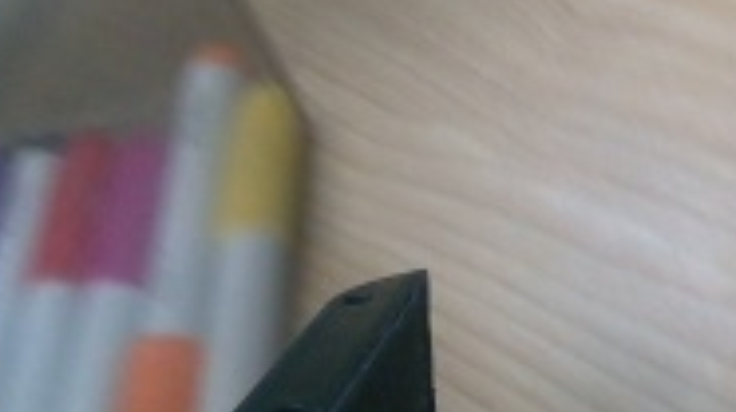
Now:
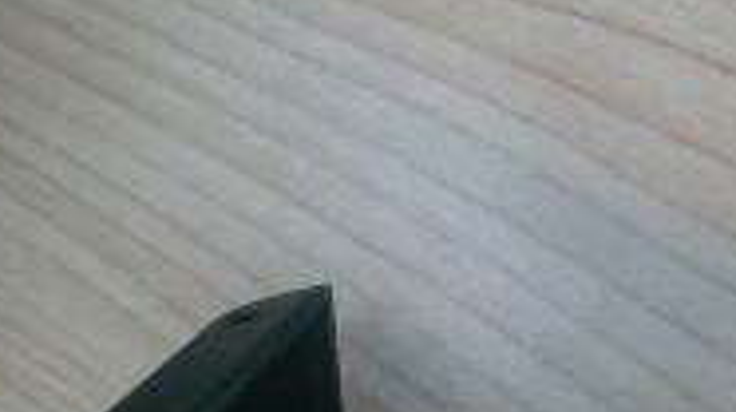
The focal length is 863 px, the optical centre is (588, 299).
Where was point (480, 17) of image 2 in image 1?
[729, 335]
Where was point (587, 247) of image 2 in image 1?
out of view
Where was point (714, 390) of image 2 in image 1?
out of view
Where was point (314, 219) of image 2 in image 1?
out of view
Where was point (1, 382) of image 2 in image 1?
out of view
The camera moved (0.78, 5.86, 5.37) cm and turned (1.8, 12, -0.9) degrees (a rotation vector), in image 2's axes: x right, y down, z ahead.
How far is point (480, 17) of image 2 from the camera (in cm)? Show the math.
In image 1: (729, 335)
Lens distortion: small
With the camera's turn undone = (729, 335) rotated by (-1.8, -12, 0.9) degrees = (546, 362)
Shift in y = 362 - 17 = 345 px
Pixels from centre = 362 - 299 = 63 px
Depth = (focal length × move down - pixels from centre × move ahead) / shift = (863 × 5.86 - 63 × 5.37) / 345 = (5057.18 - 338.31) / 345 = 4718.87 / 345 = 13.7 cm
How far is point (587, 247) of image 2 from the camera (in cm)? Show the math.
In image 1: out of view, so can't triangulate
Depth by eye ≈ 11.6 cm
